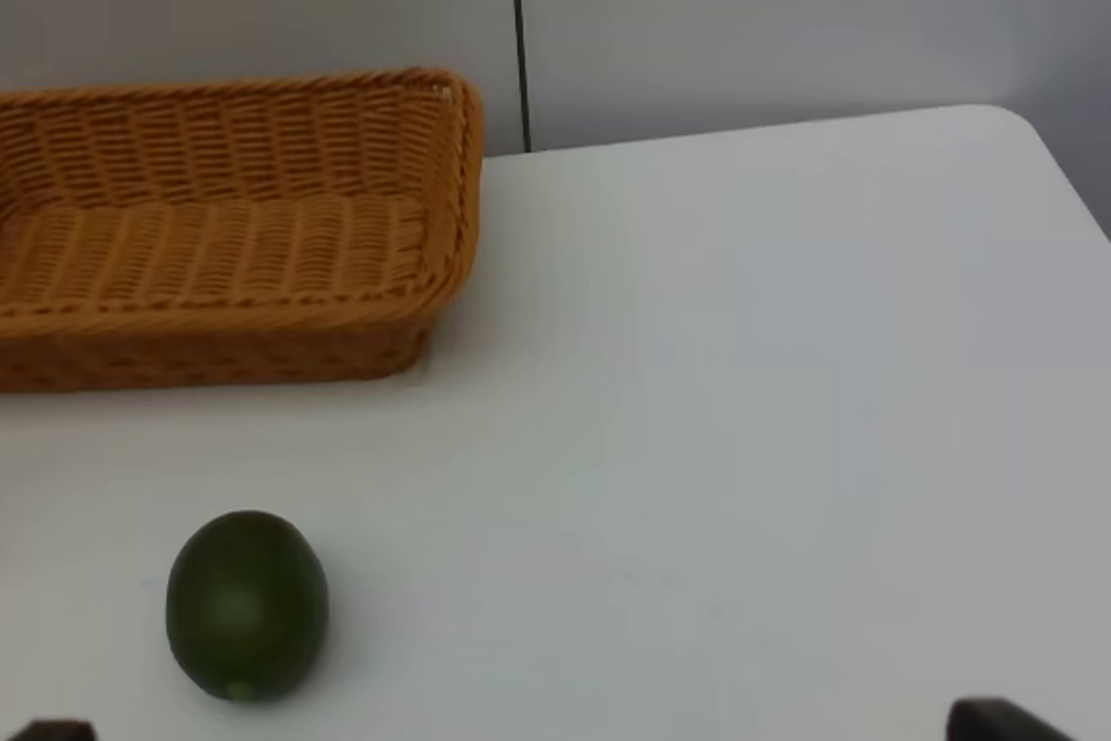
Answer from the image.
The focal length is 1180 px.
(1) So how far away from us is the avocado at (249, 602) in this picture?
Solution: 40.9 cm.
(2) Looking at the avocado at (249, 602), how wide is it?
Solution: 5.7 cm.
